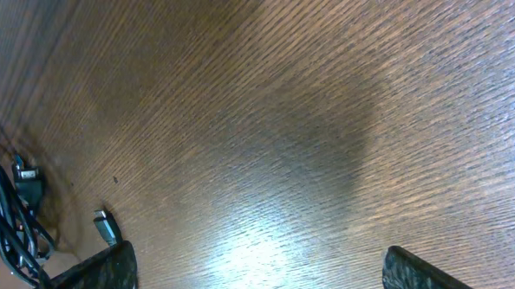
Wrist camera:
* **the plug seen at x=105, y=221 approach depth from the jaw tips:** 113 mm.
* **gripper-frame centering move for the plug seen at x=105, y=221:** Left: 129 mm / down: 74 mm.
